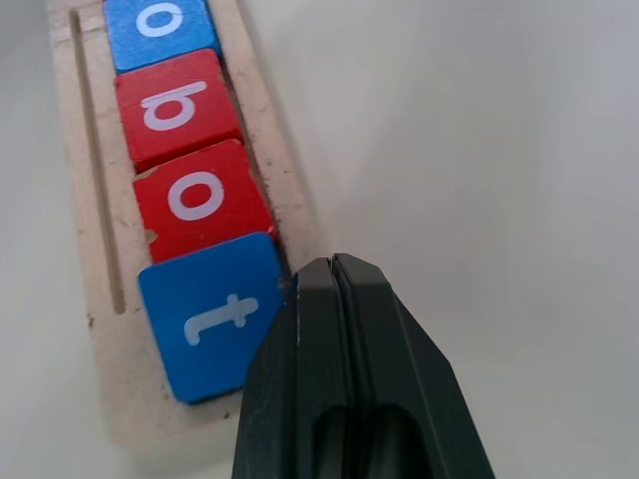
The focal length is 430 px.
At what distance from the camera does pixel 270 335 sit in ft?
0.231

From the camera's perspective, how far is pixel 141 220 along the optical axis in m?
0.115

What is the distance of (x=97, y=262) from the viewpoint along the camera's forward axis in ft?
0.366

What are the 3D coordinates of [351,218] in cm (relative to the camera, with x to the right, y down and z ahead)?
(0.9, -0.6, 12.0)

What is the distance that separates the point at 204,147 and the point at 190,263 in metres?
0.036

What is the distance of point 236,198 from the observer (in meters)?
0.111

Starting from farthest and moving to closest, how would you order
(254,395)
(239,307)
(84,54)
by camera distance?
1. (84,54)
2. (239,307)
3. (254,395)

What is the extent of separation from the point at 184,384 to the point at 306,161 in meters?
0.069

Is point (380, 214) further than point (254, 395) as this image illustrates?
Yes

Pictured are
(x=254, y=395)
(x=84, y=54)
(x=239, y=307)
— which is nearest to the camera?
(x=254, y=395)

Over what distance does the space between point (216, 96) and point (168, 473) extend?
100mm

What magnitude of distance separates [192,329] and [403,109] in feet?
0.296

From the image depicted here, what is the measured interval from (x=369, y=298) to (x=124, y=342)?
0.067 meters

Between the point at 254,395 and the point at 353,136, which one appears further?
the point at 353,136

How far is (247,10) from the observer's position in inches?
5.82

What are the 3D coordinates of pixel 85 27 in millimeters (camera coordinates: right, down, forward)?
(-78, -71, 139)

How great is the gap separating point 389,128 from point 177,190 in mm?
66

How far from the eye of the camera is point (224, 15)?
0.141 meters

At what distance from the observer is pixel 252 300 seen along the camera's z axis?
0.313 feet

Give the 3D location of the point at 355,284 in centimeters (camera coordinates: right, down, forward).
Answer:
(0.6, 0.8, 7.6)

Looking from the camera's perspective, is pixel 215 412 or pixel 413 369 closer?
pixel 413 369

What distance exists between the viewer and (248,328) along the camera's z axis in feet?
0.310

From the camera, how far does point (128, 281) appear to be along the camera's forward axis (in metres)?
0.111
